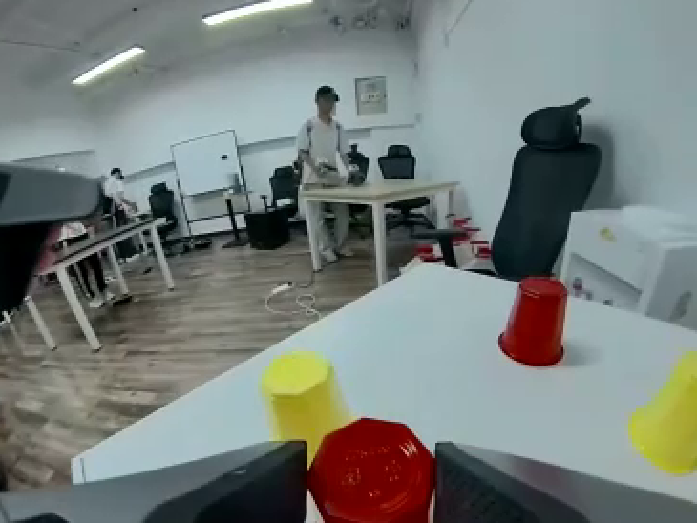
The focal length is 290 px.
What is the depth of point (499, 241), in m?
1.189
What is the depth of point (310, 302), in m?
2.192
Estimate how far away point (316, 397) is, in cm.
16.9
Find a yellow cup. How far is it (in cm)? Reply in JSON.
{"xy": [306, 405], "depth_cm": 16.7}
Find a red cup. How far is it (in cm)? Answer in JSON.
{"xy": [390, 466], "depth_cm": 9.5}
